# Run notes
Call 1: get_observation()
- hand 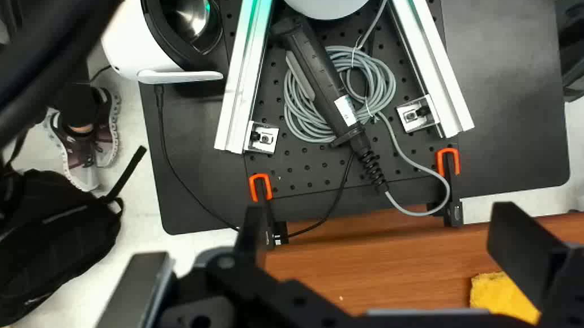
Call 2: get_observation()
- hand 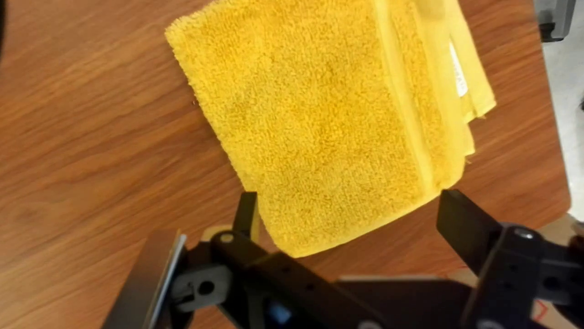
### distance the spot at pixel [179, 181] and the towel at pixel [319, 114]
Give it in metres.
about 0.117 meters

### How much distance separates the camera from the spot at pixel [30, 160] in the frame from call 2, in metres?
about 0.235 meters

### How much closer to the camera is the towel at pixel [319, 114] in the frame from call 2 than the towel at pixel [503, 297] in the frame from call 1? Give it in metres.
0.317 meters

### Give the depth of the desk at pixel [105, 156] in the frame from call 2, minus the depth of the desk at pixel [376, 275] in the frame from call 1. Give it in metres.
-0.342 meters

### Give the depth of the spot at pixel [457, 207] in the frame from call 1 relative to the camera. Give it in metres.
about 0.582 meters

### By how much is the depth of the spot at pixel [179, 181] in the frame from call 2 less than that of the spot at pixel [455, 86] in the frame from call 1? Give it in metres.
0.308 meters

